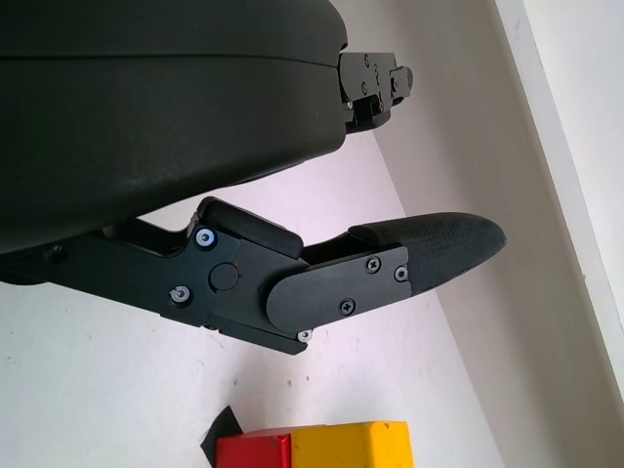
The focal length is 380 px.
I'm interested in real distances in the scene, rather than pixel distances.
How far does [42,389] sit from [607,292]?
1.891 feet

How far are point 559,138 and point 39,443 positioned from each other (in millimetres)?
503

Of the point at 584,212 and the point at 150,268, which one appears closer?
the point at 150,268

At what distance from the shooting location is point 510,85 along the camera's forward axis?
0.438m

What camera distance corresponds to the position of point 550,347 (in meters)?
0.569

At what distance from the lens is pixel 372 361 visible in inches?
14.22

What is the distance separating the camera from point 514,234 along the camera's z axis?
0.519m

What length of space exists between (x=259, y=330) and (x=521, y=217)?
50.8 centimetres

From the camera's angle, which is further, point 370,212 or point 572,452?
point 572,452

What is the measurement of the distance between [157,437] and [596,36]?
22.20 inches

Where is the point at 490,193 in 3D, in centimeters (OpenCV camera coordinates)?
(24.0, -5.4, 51.2)

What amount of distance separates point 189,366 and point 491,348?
56.6 cm

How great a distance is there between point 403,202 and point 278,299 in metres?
0.532

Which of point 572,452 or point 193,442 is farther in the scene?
point 572,452

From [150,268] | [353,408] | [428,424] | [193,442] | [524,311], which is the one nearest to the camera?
[150,268]

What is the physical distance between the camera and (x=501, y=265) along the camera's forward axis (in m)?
0.552

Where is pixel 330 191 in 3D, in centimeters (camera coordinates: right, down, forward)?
(1.9, -4.3, 39.4)

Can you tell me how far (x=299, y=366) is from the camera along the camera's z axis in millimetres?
277

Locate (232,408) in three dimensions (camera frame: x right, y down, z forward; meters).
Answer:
(-0.046, 0.101, 0.222)

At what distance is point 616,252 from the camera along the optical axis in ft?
1.619

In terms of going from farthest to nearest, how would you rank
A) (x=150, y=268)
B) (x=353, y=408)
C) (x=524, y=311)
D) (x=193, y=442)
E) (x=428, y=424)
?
(x=524, y=311)
(x=428, y=424)
(x=353, y=408)
(x=193, y=442)
(x=150, y=268)

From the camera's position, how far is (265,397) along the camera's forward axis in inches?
9.62

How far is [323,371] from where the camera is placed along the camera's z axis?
0.980 ft
